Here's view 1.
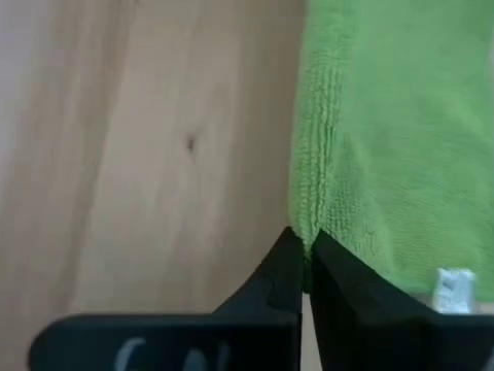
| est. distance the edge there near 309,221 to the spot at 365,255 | 5.3 centimeters |
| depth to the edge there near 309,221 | 10.1 centimeters |
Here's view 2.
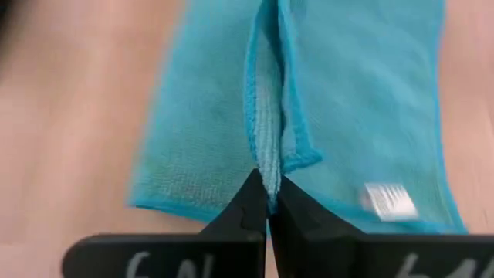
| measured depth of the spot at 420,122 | 16.7 centimeters |
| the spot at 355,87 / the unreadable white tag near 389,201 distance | 7.6 centimeters |
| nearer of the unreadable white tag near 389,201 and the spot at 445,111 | The unreadable white tag near 389,201 |
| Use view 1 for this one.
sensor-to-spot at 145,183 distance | 12.3 centimeters |
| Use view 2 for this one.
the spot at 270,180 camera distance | 9.0 centimeters |
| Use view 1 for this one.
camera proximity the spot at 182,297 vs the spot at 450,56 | The spot at 182,297 |
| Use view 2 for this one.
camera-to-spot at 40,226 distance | 13.0 centimeters |
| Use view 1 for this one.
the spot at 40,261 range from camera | 10.8 centimeters |
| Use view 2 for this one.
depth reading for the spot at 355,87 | 16.9 centimeters |
